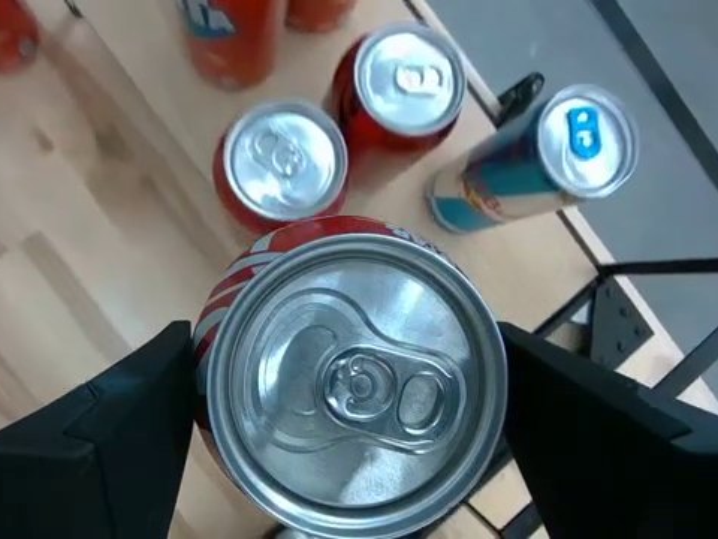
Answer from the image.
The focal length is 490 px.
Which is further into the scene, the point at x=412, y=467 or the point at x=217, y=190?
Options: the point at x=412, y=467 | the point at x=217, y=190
the point at x=217, y=190
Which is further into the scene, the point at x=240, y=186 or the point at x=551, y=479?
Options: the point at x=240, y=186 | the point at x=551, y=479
the point at x=240, y=186
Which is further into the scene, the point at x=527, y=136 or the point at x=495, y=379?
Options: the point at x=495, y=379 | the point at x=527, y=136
the point at x=527, y=136
